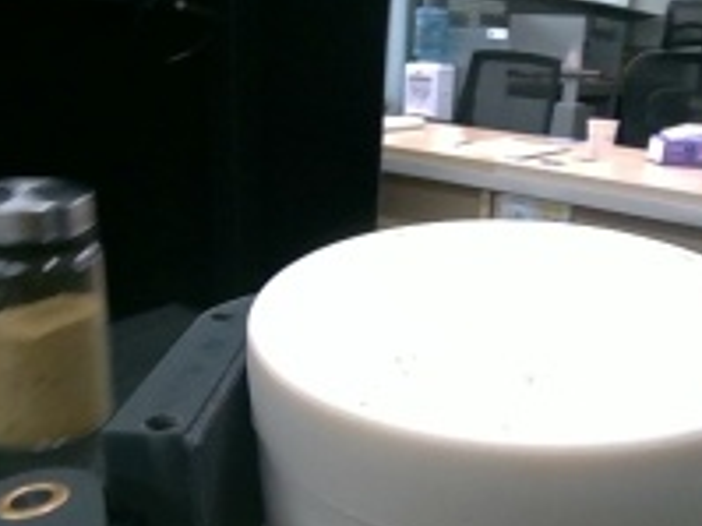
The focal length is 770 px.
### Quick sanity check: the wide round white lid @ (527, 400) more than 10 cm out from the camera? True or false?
False.

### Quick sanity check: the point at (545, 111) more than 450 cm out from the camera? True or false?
False.

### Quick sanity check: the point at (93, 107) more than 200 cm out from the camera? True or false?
False.

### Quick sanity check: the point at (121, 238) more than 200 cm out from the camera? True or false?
False.

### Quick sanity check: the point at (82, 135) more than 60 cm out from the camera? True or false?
True.

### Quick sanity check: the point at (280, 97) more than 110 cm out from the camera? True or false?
True.

